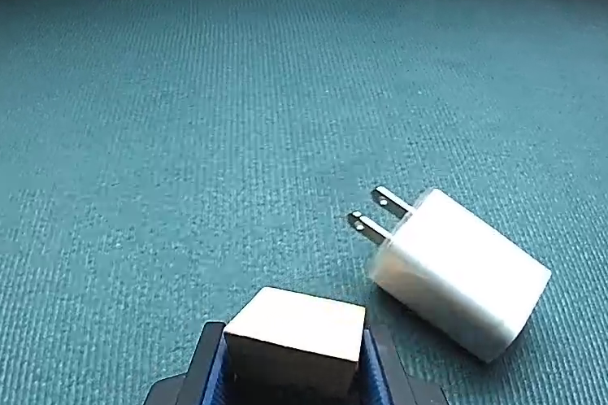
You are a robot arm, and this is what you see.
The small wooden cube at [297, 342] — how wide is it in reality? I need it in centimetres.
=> about 3.1 centimetres
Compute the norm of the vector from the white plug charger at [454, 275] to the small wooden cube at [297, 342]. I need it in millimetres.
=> about 45 millimetres
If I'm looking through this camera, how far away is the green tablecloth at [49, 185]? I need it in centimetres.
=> about 16.5 centimetres
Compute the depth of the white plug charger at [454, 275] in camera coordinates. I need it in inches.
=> about 4.9 inches
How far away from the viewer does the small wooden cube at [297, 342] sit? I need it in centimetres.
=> about 10.9 centimetres
